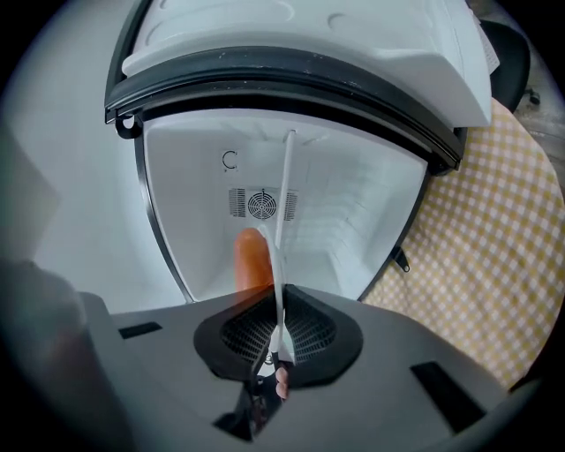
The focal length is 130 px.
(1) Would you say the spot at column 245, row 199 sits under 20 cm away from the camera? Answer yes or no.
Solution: No
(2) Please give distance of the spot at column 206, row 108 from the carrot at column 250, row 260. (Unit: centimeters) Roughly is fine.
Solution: Around 14 cm
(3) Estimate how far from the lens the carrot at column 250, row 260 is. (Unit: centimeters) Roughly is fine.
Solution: Around 11 cm
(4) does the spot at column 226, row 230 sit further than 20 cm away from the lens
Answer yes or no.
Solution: Yes
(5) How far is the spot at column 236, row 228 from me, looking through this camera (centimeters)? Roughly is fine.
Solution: Around 38 cm
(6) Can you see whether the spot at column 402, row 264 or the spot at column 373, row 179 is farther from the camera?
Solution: The spot at column 373, row 179
